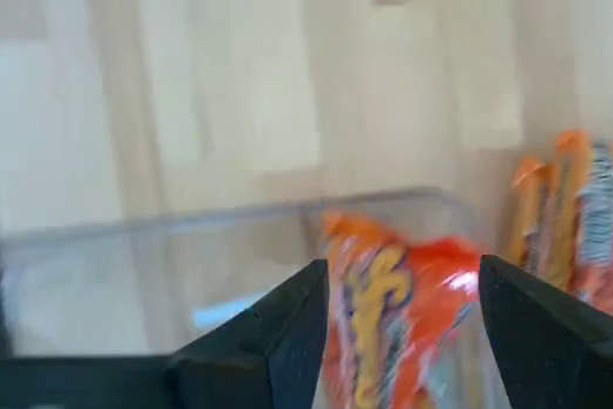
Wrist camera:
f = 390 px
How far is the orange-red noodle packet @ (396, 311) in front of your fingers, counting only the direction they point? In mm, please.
62
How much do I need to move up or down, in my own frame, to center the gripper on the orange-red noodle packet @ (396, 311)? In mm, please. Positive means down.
55
